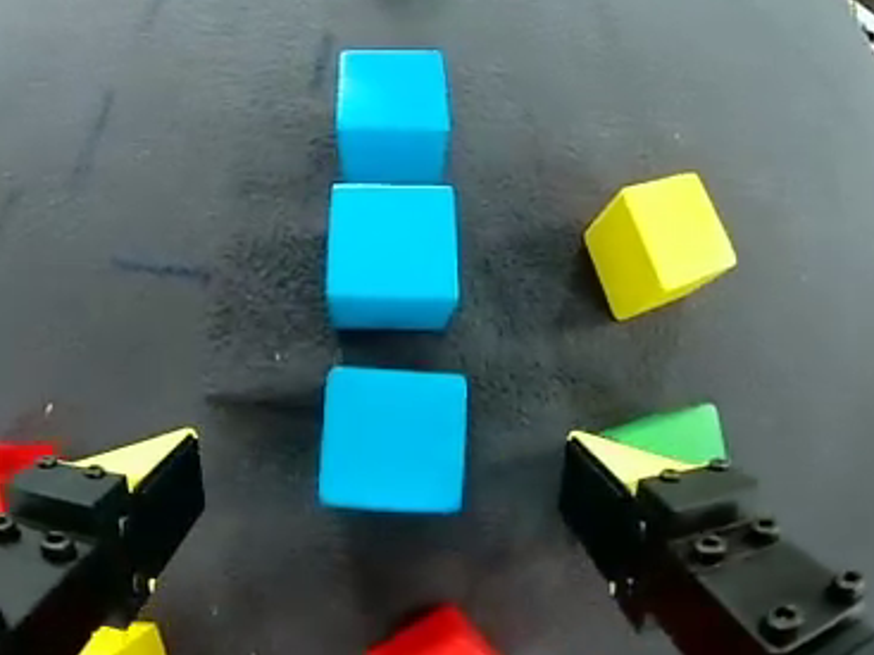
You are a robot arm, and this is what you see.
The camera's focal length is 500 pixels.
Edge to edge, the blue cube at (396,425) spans 30 millimeters.
